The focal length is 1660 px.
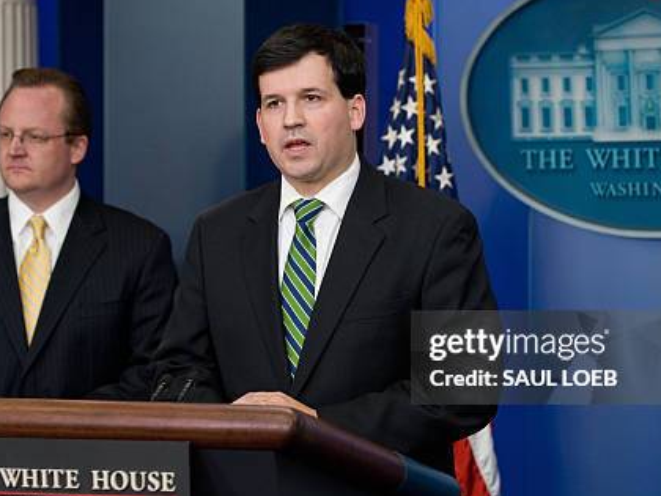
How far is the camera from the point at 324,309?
2757 mm

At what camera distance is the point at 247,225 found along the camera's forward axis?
2.90m

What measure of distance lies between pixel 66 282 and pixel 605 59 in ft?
5.28

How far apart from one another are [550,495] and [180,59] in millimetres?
1607

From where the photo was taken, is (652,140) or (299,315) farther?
(652,140)

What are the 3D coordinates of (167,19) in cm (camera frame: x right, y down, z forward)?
(-45, -63, 457)

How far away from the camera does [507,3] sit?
4.73 meters

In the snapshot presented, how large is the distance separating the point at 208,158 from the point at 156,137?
158 mm

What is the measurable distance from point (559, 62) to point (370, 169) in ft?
5.89

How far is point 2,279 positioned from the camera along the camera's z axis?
3995 mm

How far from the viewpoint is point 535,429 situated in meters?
4.71

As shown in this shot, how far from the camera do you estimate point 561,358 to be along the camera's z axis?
472cm

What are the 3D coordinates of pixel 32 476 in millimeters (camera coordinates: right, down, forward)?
(-360, 275, 1997)

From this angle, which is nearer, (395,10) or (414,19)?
(414,19)

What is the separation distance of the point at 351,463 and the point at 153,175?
2655 millimetres

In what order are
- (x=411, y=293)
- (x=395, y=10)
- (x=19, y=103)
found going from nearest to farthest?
(x=411, y=293) → (x=19, y=103) → (x=395, y=10)

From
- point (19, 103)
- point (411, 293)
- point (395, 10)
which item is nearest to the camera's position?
point (411, 293)

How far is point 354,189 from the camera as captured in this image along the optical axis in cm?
289

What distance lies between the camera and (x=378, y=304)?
9.05 ft

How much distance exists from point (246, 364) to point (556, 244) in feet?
6.79

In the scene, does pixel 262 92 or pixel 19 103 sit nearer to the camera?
pixel 262 92

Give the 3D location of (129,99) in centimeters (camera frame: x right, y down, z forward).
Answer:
(-55, -41, 458)

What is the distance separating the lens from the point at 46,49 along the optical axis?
6142 millimetres
